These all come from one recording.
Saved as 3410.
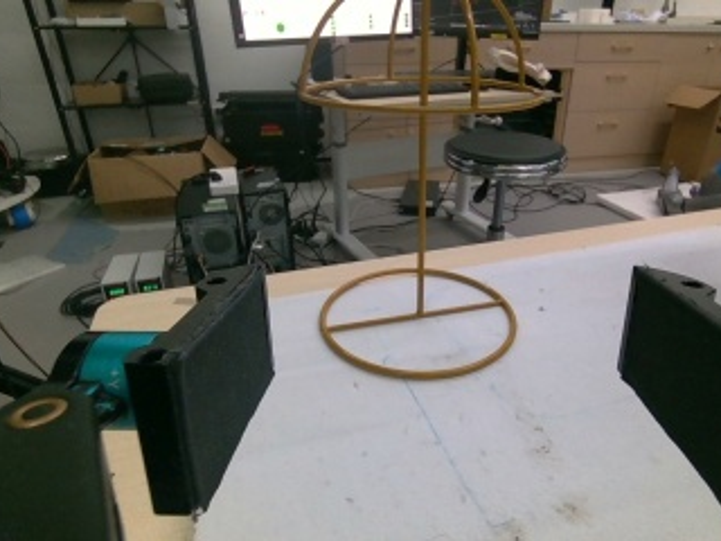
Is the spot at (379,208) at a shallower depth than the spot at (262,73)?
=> yes
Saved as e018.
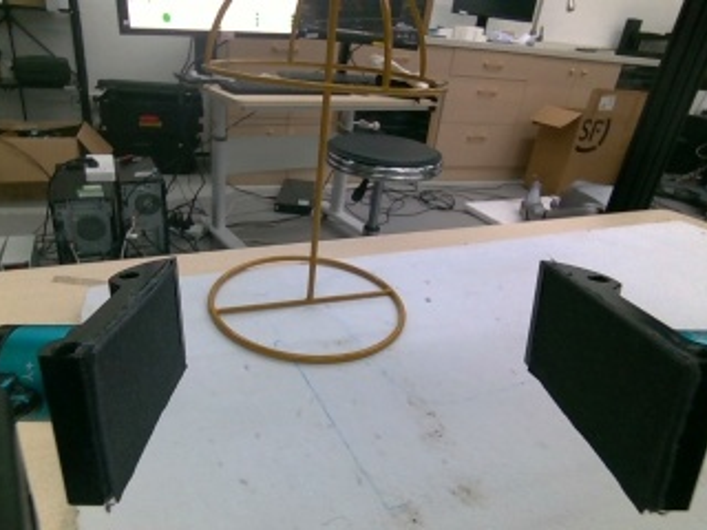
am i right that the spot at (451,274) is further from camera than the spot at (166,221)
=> no
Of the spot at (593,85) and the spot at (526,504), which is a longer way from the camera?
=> the spot at (593,85)
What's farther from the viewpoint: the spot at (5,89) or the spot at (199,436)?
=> the spot at (5,89)
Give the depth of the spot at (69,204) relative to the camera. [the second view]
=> 1.30 meters
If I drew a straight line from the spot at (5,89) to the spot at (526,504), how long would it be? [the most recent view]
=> 3.24 meters
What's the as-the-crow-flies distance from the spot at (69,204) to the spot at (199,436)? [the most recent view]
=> 1.30 meters
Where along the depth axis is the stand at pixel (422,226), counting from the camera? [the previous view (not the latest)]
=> 0.37 meters
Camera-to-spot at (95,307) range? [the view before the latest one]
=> 1.72 meters
